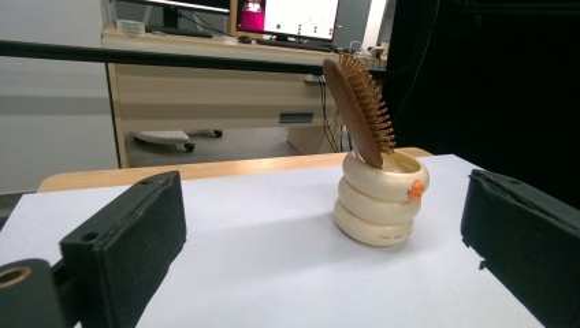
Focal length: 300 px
A grasp on the brown wooden hairbrush at pixel column 357, row 96 requires a jaw opening of about 43 mm.
